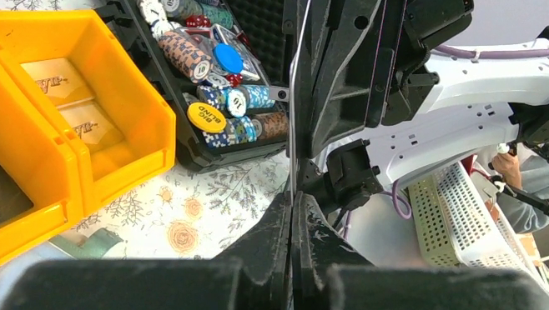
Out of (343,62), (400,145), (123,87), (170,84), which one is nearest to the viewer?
(343,62)

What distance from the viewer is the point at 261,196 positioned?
0.551m

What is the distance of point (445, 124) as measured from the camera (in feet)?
1.563

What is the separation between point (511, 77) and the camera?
0.356 m

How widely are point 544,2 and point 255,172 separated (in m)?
0.606

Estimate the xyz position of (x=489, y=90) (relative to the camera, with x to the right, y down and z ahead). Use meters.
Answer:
(0.229, -0.069, 0.365)

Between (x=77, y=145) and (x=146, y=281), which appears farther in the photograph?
(x=77, y=145)

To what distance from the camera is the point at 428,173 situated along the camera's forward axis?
852mm

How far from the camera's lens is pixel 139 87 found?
38.7 cm

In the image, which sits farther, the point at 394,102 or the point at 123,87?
the point at 123,87

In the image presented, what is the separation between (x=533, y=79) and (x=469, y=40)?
0.377m

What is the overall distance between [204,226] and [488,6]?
2.095 feet

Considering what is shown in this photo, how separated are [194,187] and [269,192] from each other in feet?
0.449

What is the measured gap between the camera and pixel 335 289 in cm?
3.2

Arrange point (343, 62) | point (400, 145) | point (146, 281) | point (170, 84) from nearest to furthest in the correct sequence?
1. point (146, 281)
2. point (343, 62)
3. point (170, 84)
4. point (400, 145)

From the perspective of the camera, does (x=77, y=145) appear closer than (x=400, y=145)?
Yes

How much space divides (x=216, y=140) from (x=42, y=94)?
19.7 cm

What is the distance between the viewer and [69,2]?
47.8 centimetres

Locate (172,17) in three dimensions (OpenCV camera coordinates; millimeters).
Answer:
(-142, -193, 513)

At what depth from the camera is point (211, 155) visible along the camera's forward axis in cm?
44.3

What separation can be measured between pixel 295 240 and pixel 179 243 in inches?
13.78

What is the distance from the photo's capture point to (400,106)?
1.087 ft

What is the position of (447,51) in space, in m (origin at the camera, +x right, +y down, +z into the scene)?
(0.178, -0.107, 0.356)
